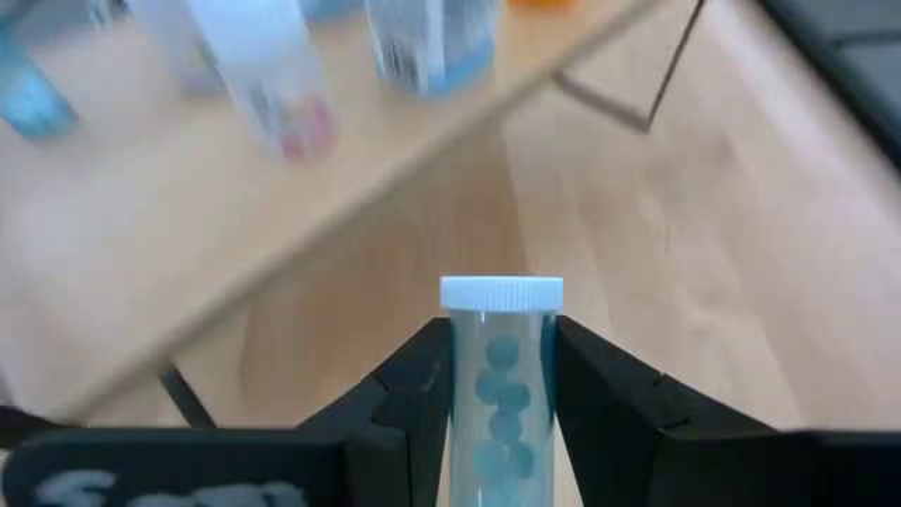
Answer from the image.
In a Cartesian frame with y pointing up over the image, would subtracting the y of the white cap at (514, 295) from the y of the blue bottle at (38, 114) give a negative or positive number?
=> positive
If the image were flipped so that left becomes right, which side of the white cap at (514, 295) would the blue bottle at (38, 114) be on, left or right?
=> right
After a horizontal flip of the picture, would the blue bottle at (38, 114) sit further to the right or left than the white cap at (514, 295)?
=> right
First claim: the blue bottle at (38, 114) is nearer the camera than the white cap at (514, 295). Second claim: the white cap at (514, 295) is nearer the camera than the blue bottle at (38, 114). Which is false, the first claim or the second claim?
=> the first claim
